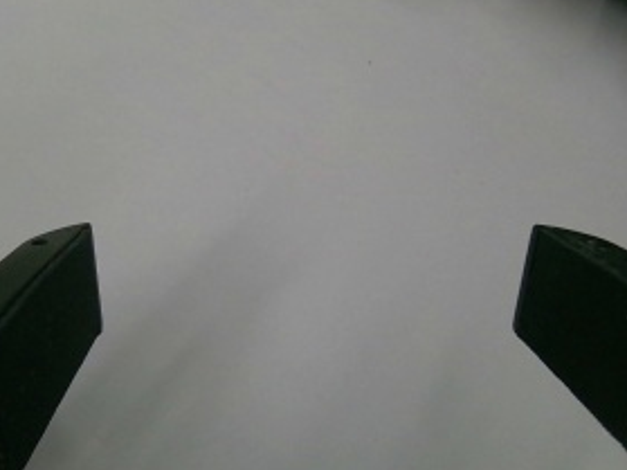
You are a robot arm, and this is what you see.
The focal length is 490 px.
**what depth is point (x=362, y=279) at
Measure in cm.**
19.7 centimeters

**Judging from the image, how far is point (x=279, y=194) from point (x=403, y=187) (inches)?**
2.3 inches

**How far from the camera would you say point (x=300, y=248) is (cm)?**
19.5 centimeters

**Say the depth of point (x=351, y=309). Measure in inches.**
7.5 inches

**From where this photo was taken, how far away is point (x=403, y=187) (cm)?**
22.5 centimeters

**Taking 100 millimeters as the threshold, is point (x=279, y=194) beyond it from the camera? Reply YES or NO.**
YES

